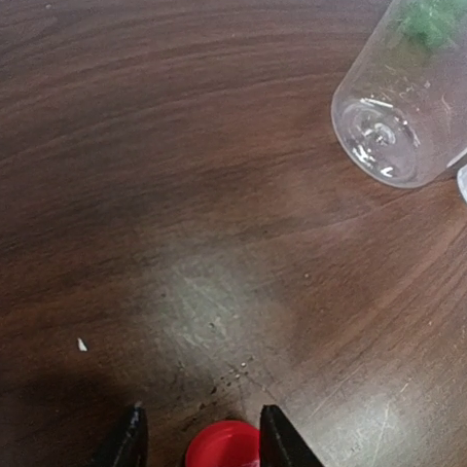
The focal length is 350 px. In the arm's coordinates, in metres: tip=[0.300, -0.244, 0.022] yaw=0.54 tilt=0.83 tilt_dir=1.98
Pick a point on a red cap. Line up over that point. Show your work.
Red cap: pixel (222, 456)
Where the gripper would land: (197, 415)
Error right in the picture ≈ 0.007 m
Error up in the picture ≈ -0.012 m
Picture right, in the arm's axes = (cos(yaw), sin(yaw)) = (cos(0.54), sin(0.54)) = (0.858, 0.514)
Picture up, in the arm's axes = (-sin(yaw), cos(yaw)) = (-0.514, 0.858)
Move = error right × picture right + error up × picture up = 0.007 × (0.858, 0.514) + (-0.012) × (-0.514, 0.858) = (0.012, -0.007) m
Target = tip + move = (0.300, -0.244) + (0.012, -0.007) = (0.312, -0.251) m
Distance to move = √(0.012² + (-0.007)²) = 0.014 m
Already lined up (within 0.02 m)? 0.014 < 0.02, so yes
